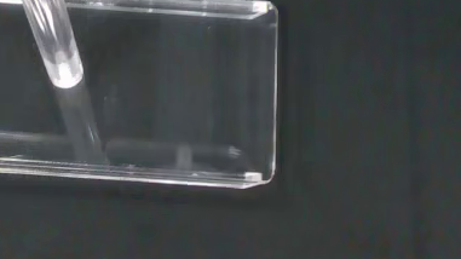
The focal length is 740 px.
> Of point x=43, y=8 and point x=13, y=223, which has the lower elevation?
Point x=13, y=223
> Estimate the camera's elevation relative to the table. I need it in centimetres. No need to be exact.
32 centimetres
